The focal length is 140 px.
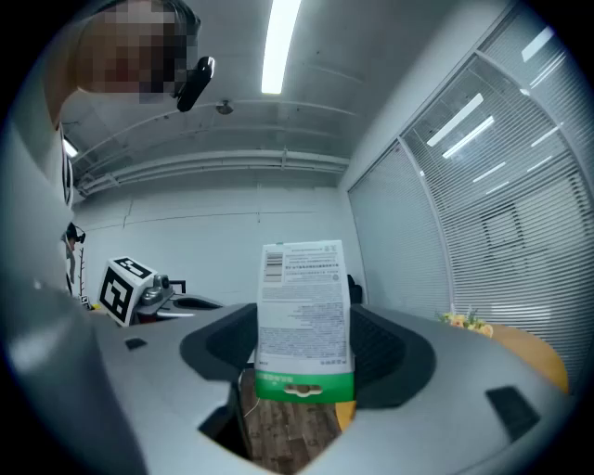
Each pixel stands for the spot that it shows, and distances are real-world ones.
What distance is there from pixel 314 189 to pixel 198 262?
6.535 ft

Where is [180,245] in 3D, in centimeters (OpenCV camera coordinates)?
(-163.6, 13.6, 159.4)

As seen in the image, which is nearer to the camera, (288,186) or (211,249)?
(211,249)

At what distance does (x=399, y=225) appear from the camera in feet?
3.831

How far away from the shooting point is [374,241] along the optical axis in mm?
1536

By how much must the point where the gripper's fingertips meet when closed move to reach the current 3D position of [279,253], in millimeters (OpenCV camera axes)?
(-8, -39, 3)

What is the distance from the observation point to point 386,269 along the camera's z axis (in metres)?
1.351

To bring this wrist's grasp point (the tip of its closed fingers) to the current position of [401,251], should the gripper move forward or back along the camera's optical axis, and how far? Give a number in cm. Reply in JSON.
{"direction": "forward", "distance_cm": 105.2}

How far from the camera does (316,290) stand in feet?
0.314

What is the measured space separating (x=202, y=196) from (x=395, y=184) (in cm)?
246.0

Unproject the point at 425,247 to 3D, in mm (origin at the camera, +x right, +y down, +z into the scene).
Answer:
(1022, 95, 906)

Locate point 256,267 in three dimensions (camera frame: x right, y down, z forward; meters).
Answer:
(-0.543, 0.411, 1.724)

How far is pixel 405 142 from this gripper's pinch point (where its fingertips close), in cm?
155.9

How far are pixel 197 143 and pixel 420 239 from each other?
332.1 centimetres

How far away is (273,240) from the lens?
1.850 metres

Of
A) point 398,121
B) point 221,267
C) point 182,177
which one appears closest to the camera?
point 398,121

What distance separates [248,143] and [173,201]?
1.523 metres

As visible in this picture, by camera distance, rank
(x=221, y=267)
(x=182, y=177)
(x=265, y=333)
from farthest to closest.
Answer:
(x=182, y=177) > (x=221, y=267) > (x=265, y=333)

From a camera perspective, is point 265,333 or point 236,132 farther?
point 236,132

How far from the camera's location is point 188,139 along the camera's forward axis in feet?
5.954

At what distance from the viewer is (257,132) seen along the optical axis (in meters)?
1.997

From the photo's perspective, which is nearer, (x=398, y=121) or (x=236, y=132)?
(x=398, y=121)

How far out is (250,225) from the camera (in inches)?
72.52

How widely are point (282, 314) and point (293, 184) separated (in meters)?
2.220

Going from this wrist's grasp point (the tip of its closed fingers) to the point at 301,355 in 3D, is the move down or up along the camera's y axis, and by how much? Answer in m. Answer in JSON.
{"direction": "down", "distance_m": 0.035}

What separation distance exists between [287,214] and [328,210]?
0.637 meters

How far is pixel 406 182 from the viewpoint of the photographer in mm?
1037
